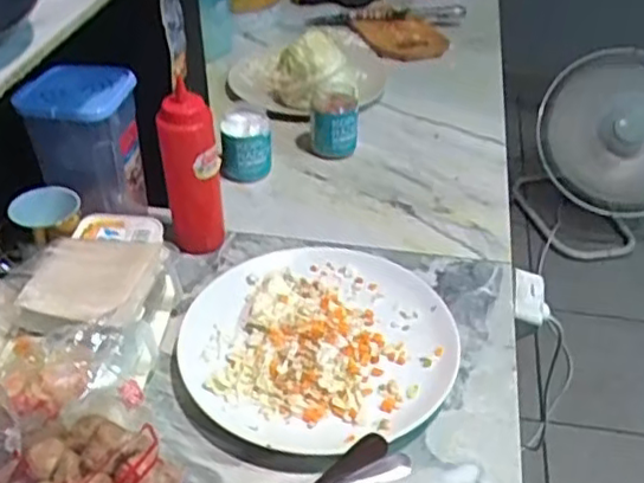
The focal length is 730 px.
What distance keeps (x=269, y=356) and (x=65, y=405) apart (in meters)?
0.197

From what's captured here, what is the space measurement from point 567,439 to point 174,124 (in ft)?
4.403

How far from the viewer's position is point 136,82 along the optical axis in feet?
2.602

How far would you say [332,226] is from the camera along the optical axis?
0.923m

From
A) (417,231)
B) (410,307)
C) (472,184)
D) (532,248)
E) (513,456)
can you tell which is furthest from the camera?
(532,248)

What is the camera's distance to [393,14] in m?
1.470

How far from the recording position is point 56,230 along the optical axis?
0.749m

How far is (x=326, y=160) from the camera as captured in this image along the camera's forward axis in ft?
3.339

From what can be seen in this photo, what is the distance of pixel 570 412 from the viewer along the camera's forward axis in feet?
6.020

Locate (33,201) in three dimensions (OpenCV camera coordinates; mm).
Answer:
(-294, -40, 743)

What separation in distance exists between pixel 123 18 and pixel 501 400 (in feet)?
1.758

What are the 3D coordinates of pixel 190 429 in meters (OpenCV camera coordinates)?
(-0.120, 0.170, 0.663)

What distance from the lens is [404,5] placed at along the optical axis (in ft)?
4.850

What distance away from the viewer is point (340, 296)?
2.582ft

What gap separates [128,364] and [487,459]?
345mm

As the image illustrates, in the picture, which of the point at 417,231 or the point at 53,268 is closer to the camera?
the point at 53,268

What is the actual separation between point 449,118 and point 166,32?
50.1cm

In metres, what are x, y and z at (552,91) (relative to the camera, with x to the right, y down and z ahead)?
(0.738, -0.480, 2.340)

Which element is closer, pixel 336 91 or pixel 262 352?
pixel 262 352

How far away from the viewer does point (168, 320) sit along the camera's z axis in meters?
0.770

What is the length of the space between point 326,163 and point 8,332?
1.674ft

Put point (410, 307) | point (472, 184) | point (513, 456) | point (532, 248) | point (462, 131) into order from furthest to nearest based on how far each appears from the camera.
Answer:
point (532, 248), point (462, 131), point (472, 184), point (410, 307), point (513, 456)

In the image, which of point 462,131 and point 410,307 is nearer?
point 410,307
